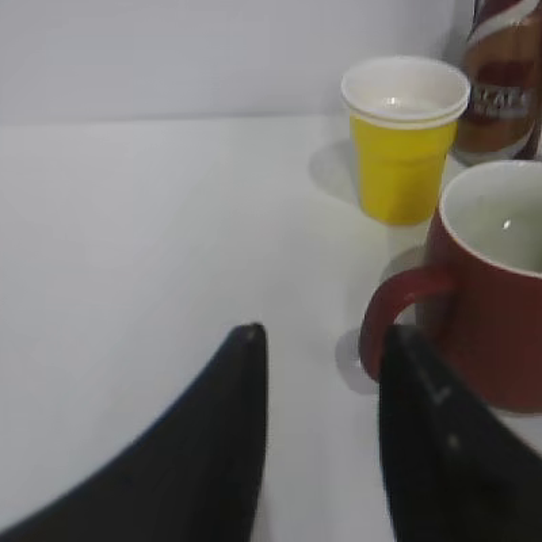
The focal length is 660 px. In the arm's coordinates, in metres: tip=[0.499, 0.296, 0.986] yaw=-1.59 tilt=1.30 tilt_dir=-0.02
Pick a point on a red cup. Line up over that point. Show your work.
Red cup: pixel (537, 286)
Where the gripper would land: below the image
Offset right in the image ≈ 0.083 m
Offset up in the image ≈ 0.109 m
Image right, in the arm's axes = (cos(yaw), sin(yaw)) = (cos(-1.59), sin(-1.59)) = (-0.019, -1.000)
Image up, in the arm's axes = (-sin(yaw), cos(yaw)) = (1.000, -0.019)
Move = offset right · image right + offset up · image up = 0.083 · (-0.019, -1.000) + 0.109 · (1.000, -0.019) = (0.107, -0.085) m
Goal = tip + move = (0.499, 0.296) + (0.107, -0.085) = (0.606, 0.211) m
Distance to move = √(0.107² + (-0.085)²) = 0.137 m
Lined up before moving (within 0.02 m)? 0.137 ≥ 0.02, so no
